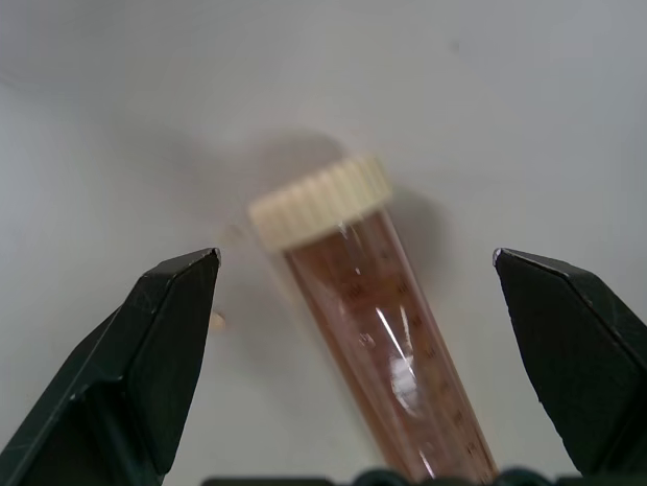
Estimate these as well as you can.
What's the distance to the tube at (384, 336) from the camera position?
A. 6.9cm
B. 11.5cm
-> B
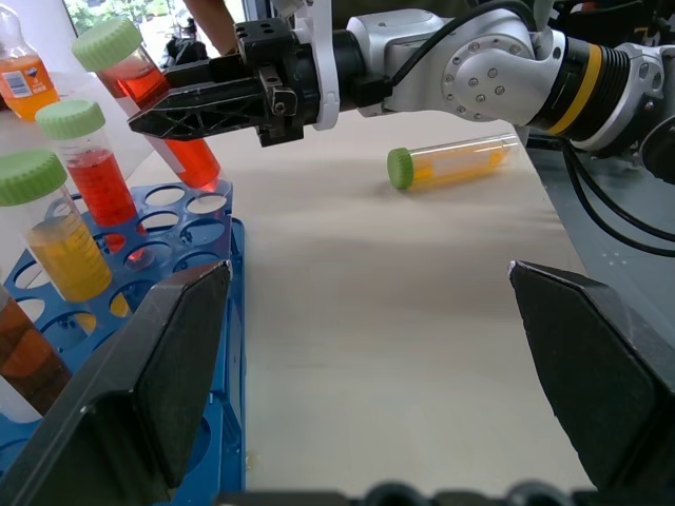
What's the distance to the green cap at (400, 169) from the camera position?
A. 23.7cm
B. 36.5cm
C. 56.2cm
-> B
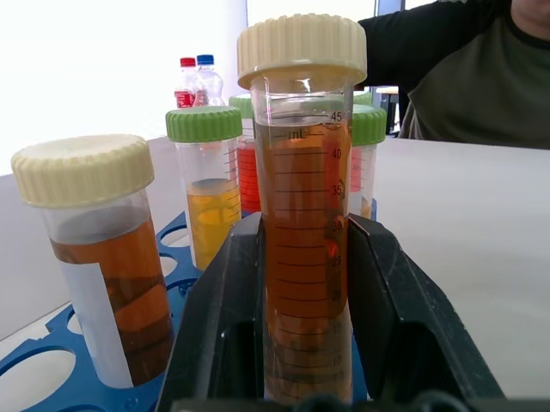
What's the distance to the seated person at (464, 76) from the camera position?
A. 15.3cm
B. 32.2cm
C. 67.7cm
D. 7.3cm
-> C
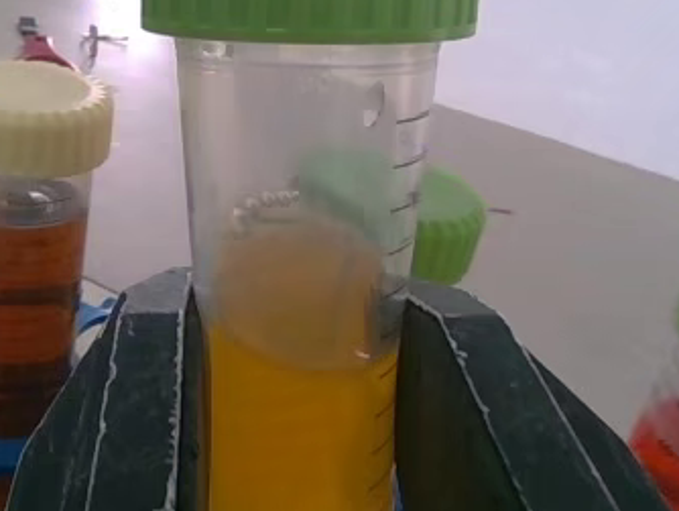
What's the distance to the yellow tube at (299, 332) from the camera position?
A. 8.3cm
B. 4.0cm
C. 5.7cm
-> A
